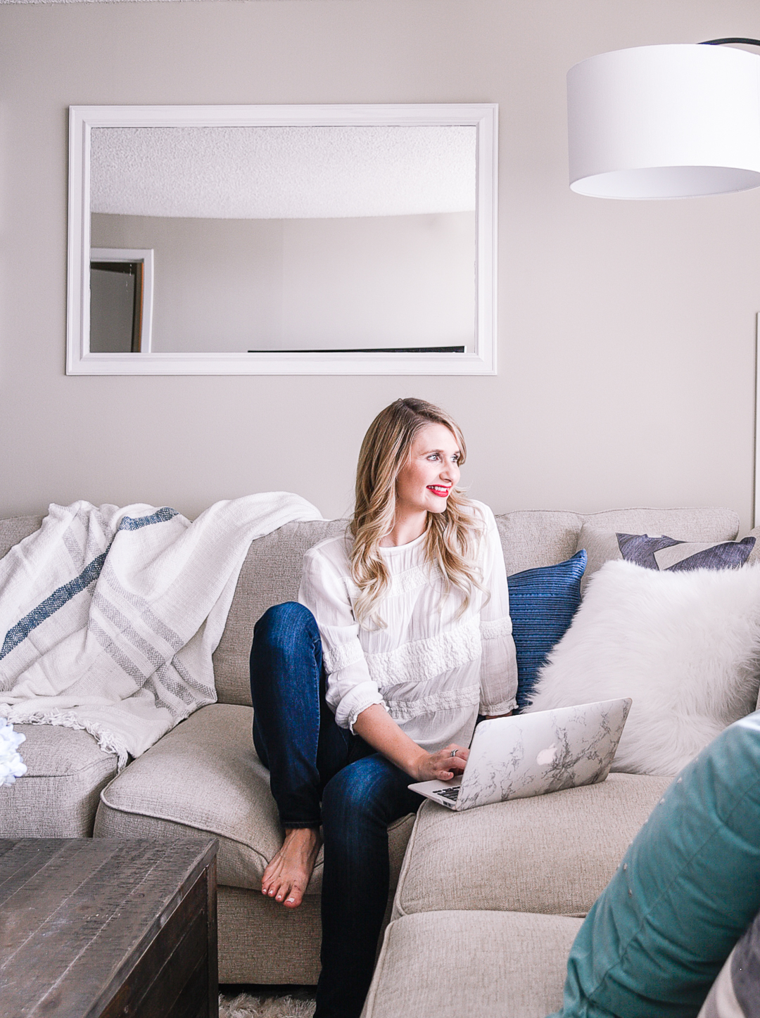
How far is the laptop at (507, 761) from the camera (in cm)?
136.1
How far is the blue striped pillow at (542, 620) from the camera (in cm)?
183.5
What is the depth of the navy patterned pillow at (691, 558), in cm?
192.8
